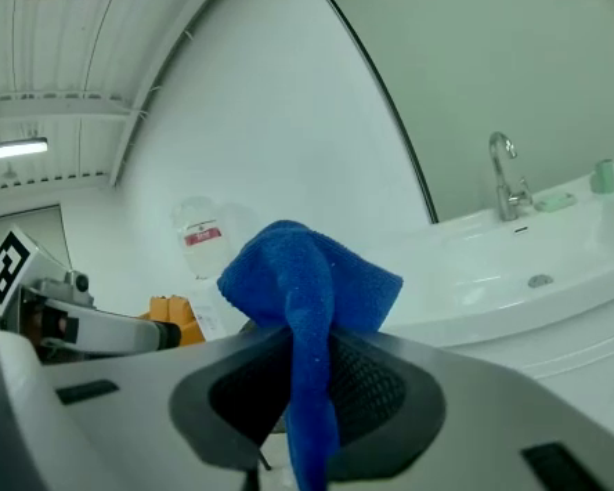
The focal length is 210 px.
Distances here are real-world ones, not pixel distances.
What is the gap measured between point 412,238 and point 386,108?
495 mm

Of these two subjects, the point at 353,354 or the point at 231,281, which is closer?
the point at 353,354

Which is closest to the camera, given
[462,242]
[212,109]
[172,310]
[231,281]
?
[231,281]

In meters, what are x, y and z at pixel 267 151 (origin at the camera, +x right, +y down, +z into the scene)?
(-0.202, -0.471, 0.974)

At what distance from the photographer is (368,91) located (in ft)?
2.147

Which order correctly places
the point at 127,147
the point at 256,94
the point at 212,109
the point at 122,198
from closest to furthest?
the point at 256,94, the point at 212,109, the point at 127,147, the point at 122,198

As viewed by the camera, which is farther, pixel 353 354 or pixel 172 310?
pixel 172 310

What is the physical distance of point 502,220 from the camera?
0.493 m

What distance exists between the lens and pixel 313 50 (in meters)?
0.704

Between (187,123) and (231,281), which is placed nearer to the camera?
(231,281)

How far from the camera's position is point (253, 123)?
979 millimetres

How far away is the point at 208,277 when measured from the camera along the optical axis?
44.46 inches

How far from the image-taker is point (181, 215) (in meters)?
1.063

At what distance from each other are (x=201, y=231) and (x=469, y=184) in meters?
1.302

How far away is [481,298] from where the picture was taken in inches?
9.82

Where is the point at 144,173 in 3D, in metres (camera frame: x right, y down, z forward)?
(-1.892, -0.784, 1.977)

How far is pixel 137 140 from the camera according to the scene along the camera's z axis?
1.986m

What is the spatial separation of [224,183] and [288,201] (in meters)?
0.507

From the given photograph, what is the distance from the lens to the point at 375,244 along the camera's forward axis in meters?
0.810

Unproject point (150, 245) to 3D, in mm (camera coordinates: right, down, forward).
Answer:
(-1969, 40, 2286)

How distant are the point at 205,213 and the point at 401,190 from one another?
1019mm

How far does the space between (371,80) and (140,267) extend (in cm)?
372.2

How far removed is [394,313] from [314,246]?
27.5cm
